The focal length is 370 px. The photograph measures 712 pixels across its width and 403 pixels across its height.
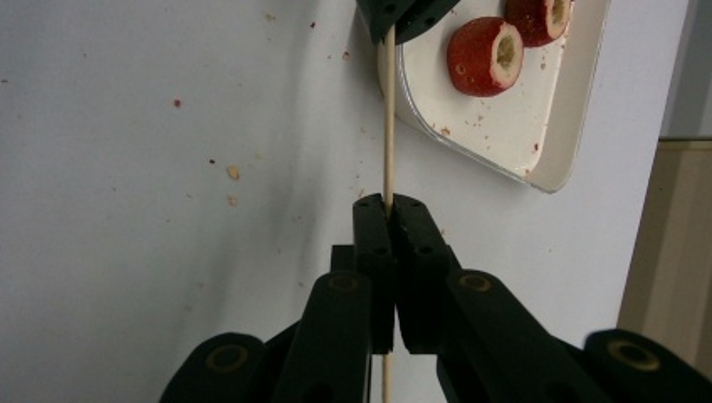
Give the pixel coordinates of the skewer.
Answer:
(387, 126)

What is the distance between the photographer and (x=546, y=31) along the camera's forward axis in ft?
0.535

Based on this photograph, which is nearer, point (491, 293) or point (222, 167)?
point (491, 293)

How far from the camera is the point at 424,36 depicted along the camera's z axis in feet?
0.465

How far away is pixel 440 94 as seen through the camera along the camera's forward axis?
15.2 centimetres

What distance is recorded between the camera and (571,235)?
0.880 ft

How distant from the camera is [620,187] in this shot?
1.065 feet

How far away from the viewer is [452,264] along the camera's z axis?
7.6 cm

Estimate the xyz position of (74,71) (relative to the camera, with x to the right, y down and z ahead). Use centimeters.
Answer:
(-6.1, -2.8, 7.9)

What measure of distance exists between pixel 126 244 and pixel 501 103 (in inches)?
6.66

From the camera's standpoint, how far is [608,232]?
1.047ft

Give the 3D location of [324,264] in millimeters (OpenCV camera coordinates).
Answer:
(-11, 23, 130)

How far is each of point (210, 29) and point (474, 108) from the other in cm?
11.8

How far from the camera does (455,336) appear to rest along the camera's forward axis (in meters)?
0.063

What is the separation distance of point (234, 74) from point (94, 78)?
0.033 metres

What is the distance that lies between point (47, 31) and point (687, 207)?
1405 millimetres

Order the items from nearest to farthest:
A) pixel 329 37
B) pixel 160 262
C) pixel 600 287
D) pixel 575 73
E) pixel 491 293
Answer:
pixel 491 293 → pixel 160 262 → pixel 329 37 → pixel 575 73 → pixel 600 287

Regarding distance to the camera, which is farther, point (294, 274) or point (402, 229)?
point (294, 274)
